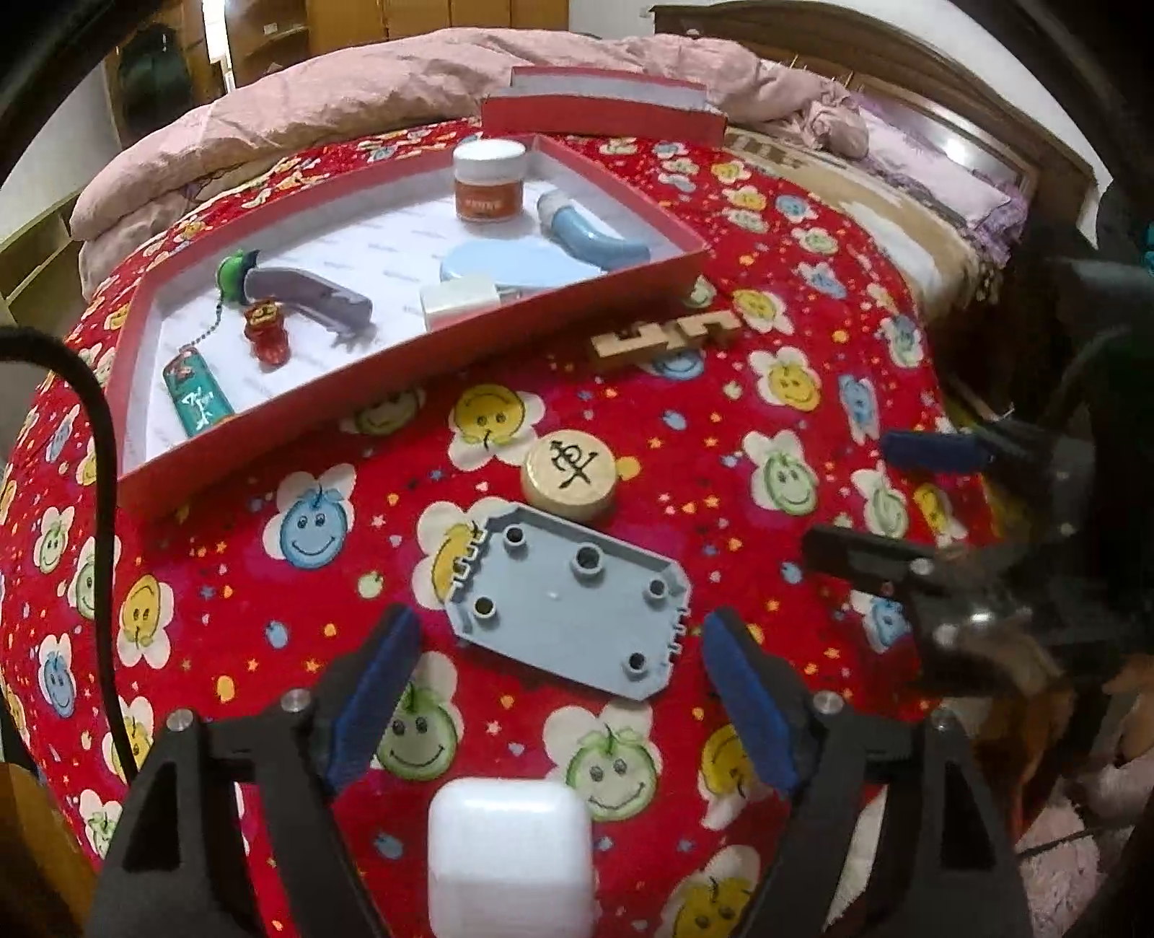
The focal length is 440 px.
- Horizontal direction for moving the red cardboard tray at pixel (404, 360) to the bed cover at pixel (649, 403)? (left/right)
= right
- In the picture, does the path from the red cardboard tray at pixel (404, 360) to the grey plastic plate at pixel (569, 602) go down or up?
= down
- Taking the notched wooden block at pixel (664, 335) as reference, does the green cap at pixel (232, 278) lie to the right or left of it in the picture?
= left
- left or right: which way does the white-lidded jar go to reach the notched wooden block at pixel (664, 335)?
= right
